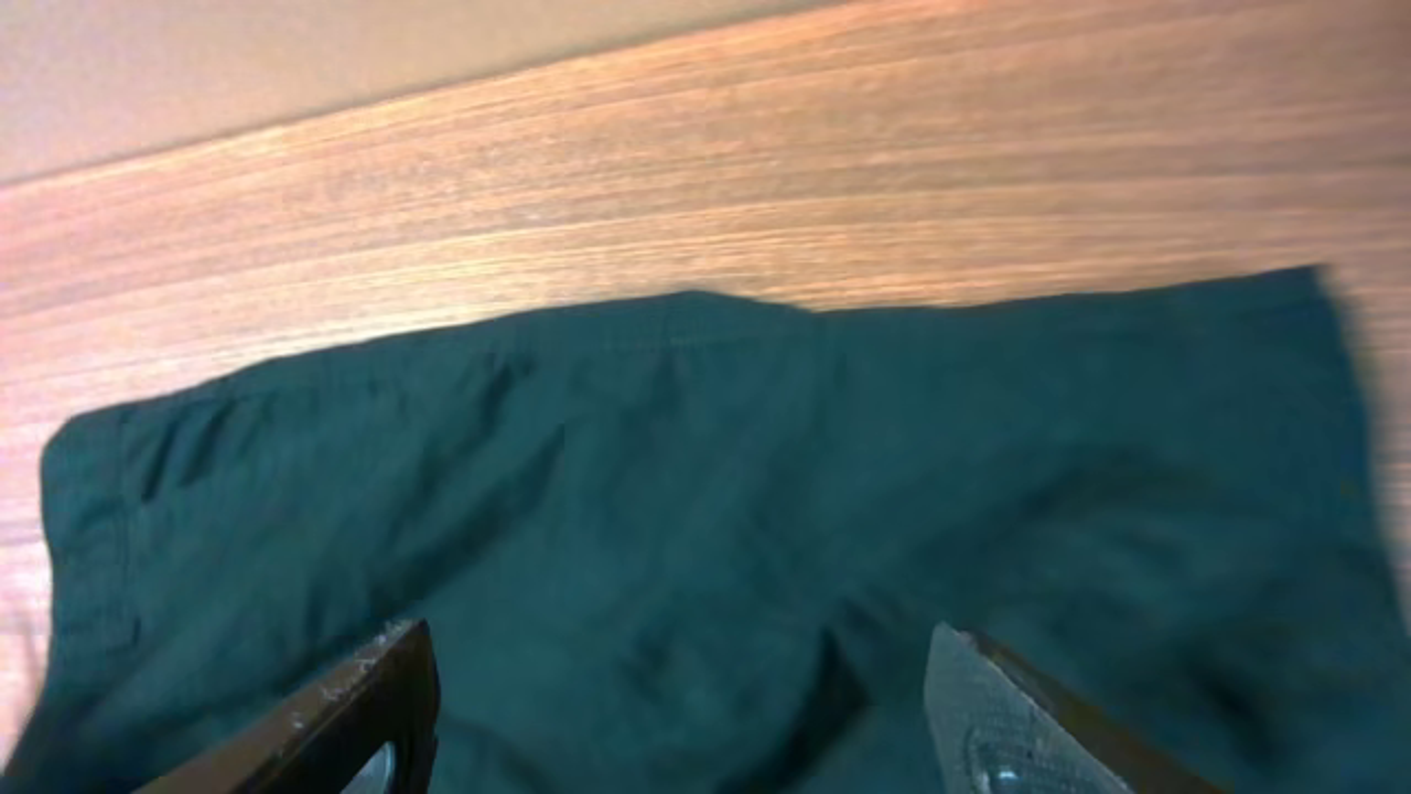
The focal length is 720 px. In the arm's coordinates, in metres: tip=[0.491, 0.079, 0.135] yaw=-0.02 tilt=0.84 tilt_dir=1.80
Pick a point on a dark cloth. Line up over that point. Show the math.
Dark cloth: at (684, 492)
Where the gripper would land: (820, 673)
Gap right in the image ≈ -0.045 m
Gap up in the image ≈ 0.060 m
Image right, in the arm's axes = (cos(yaw), sin(yaw)) = (cos(-0.02), sin(-0.02)) = (1.000, -0.020)
Image up, in the arm's axes = (-sin(yaw), cos(yaw)) = (0.020, 1.000)
Move = gap right × image right + gap up × image up = -0.045 × (1.000, -0.020) + 0.060 × (0.020, 1.000) = (-0.044, 0.061) m
Target = tip + move = (0.491, 0.079) + (-0.044, 0.061) = (0.447, 0.140) m
Length of the move = √((-0.044)² + 0.061²) = 0.075 m
Lined up before moving (within 0.02 m)? 0.075 ≥ 0.02, so no
